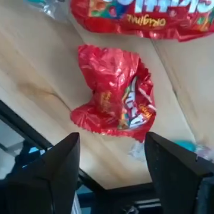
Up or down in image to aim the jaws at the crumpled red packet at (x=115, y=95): Up
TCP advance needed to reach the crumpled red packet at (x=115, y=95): 0.6 in
